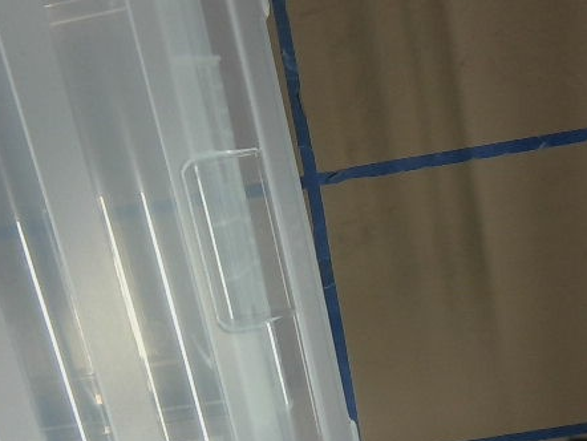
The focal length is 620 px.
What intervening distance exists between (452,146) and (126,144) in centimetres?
24.0

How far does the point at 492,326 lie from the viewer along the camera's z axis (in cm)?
48.4

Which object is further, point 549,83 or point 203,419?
point 203,419

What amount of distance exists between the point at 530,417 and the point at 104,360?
346 mm

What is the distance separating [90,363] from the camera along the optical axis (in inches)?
19.08

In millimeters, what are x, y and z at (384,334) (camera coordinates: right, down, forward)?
(73, 91, 490)

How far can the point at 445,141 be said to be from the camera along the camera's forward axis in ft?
1.510

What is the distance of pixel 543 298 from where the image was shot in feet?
1.568

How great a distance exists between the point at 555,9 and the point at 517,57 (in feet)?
0.139

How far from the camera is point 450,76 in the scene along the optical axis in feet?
1.482

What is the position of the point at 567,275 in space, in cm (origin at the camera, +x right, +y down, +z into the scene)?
(21.5, 4.3, 47.4)

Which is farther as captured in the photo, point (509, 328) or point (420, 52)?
point (509, 328)

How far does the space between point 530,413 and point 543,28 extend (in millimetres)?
304

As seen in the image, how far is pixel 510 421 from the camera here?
498 millimetres

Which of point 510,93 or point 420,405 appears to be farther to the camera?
point 420,405

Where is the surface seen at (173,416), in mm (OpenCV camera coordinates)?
(-94, 154, 487)

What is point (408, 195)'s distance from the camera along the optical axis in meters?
0.469

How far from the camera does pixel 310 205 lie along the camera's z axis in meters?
0.475

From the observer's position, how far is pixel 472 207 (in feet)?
1.536

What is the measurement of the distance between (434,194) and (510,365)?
0.509ft

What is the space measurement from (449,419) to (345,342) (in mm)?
110
